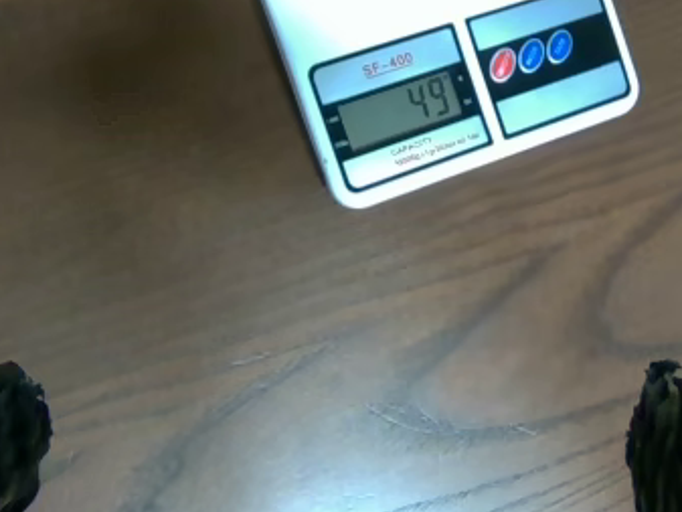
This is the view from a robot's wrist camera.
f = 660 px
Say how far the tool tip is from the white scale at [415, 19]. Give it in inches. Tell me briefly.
Something like 8.4 in.

